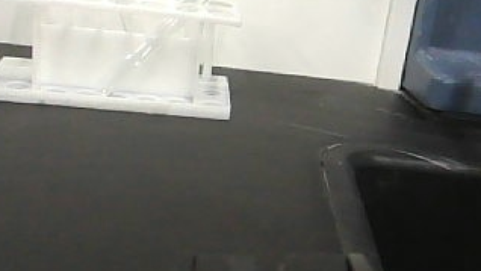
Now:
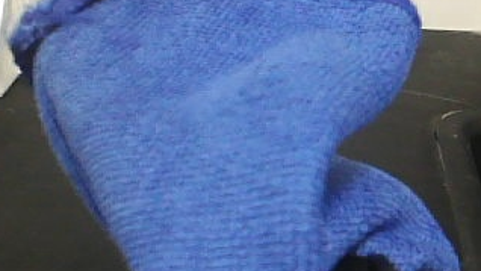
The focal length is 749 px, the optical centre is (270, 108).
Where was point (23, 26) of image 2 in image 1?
moved
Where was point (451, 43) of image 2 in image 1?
[338, 90]
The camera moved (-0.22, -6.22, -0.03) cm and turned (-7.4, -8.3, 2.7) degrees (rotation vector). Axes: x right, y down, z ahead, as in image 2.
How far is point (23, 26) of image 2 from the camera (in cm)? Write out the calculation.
Same point in image 1: it moved, so can't triangulate
Depth ≈ 13.6 cm
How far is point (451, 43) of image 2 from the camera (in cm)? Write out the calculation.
Same point in image 1: (338, 90)
Lens distortion: small
Without the rotation = (338, 90) rotated by (7.4, 8.3, -2.7) degrees = (448, -15)
Parallax in y = -15 - 43 = -58 px
Pixels from centre = -15 - 108 = -123 px
Depth = (focal length · move down - pixels from centre · move ahead) / parallax = (749 · (-6.22) - (-123) · (-0.03)) / (-58) = (-4658.78 - 3.69) / (-58) = -4662.47 / (-58) = 80.4 cm
